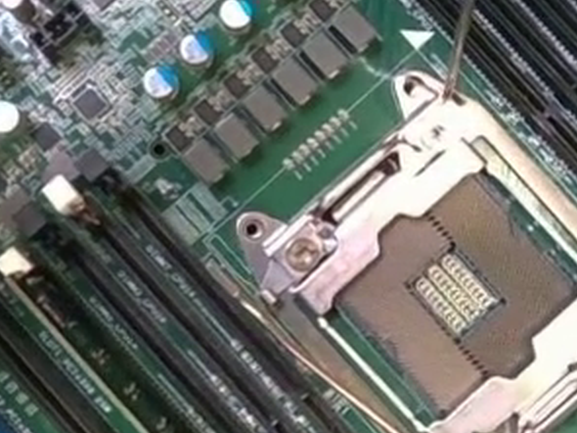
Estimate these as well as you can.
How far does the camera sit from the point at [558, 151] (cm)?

21.2 cm.

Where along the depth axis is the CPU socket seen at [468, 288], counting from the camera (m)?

0.212 m.

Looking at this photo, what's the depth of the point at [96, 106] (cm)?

20.1 cm.

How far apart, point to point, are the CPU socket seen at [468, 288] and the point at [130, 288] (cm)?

8.9 cm.

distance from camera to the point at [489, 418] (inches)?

8.2 in.

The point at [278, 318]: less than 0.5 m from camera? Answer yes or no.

Yes.

